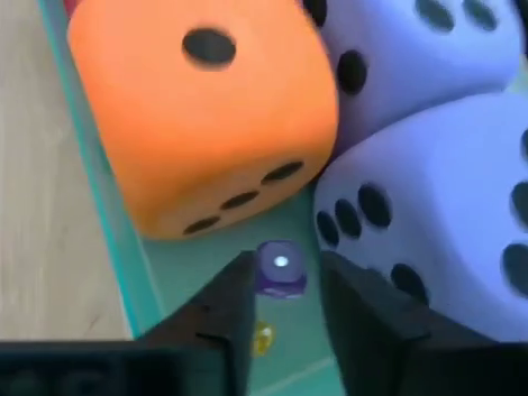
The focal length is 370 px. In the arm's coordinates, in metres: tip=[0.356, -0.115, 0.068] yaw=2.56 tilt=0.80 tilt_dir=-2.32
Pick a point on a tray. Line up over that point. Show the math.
Tray: at (188, 267)
Where the gripper would land: (287, 268)
Offset right in the picture ≈ -0.029 m
Offset up in the picture ≈ 0.015 m
Picture right, in the arm's axes = (cos(yaw), sin(yaw)) = (cos(2.56), sin(2.56)) = (-0.836, 0.549)
Picture up, in the arm's axes = (-sin(yaw), cos(yaw)) = (-0.549, -0.836)
Move = offset right × picture right + offset up × picture up = -0.029 × (-0.836, 0.549) + 0.015 × (-0.549, -0.836) = (0.016, -0.028) m
Target = tip + move = (0.356, -0.115) + (0.016, -0.028) = (0.372, -0.143) m
Distance to move = √(0.016² + (-0.028)²) = 0.032 m
Lined up already (within 0.02 m)? 0.032 ≥ 0.02, so no
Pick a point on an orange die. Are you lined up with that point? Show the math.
Orange die: at (199, 112)
Where the gripper would land: (287, 268)
Offset right in the picture ≈ -0.029 m
Offset up in the picture ≈ 0.041 m
Picture right, in the arm's axes = (cos(yaw), sin(yaw)) = (cos(2.56), sin(2.56)) = (-0.836, 0.549)
Picture up, in the arm's axes = (-sin(yaw), cos(yaw)) = (-0.549, -0.836)
Move = offset right × picture right + offset up × picture up = -0.029 × (-0.836, 0.549) + 0.041 × (-0.549, -0.836) = (0.002, -0.050) m
Target = tip + move = (0.356, -0.115) + (0.002, -0.050) = (0.358, -0.165) m
Distance to move = √(0.002² + (-0.050)²) = 0.050 m
Lined up (within 0.02 m)? 0.050 ≥ 0.02, so no
